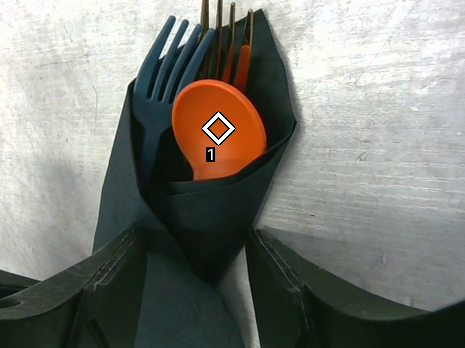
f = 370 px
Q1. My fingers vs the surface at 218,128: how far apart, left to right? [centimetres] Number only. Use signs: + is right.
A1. 1.0

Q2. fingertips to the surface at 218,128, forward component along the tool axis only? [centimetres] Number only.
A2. 2.0

